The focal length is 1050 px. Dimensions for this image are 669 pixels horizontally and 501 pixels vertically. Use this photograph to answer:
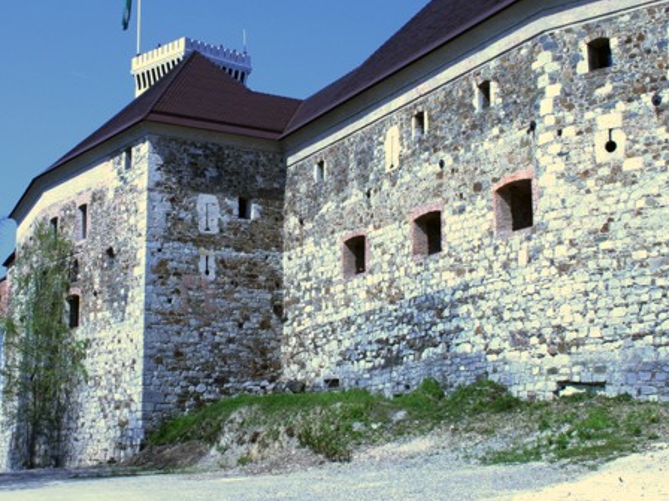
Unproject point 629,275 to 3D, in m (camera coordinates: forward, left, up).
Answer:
(14.79, -4.19, -0.35)

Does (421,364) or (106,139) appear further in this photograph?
(106,139)

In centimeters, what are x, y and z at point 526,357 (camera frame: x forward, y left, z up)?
(1591, -292, -162)

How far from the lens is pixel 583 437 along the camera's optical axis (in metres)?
13.0

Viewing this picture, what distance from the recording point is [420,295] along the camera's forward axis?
735 inches

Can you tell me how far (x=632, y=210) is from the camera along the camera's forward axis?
14886 millimetres

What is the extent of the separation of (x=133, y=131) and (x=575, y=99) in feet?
35.7

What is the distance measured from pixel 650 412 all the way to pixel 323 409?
6347 mm

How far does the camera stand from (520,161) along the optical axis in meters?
16.6

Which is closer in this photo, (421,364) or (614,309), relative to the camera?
(614,309)

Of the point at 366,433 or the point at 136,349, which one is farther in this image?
the point at 136,349

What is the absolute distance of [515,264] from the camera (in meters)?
16.4

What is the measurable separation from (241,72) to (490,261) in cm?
2961

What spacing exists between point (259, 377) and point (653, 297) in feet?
34.7

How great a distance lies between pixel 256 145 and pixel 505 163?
329 inches

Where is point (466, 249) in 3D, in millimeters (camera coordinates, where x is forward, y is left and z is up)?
(17591, -2223, 12)

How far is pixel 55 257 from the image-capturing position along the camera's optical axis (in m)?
25.4

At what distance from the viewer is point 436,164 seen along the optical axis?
18.6 metres

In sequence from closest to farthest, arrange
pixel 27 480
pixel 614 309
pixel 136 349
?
pixel 614 309, pixel 27 480, pixel 136 349

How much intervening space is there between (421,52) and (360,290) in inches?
188

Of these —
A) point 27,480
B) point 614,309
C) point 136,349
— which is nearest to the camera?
point 614,309

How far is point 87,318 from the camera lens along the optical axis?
24150mm

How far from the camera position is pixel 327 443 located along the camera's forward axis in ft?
54.4
